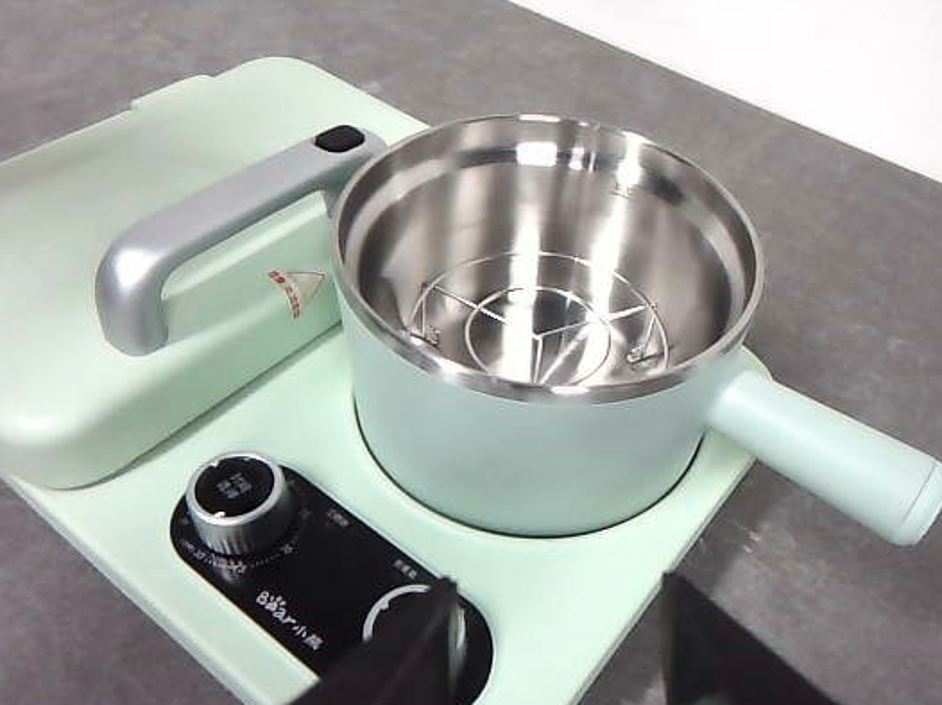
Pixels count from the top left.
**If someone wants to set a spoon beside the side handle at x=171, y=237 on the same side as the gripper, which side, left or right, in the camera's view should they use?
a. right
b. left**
a

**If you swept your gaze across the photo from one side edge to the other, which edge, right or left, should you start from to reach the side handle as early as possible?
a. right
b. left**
b

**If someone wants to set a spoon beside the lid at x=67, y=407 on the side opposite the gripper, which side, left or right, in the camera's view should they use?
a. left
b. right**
a

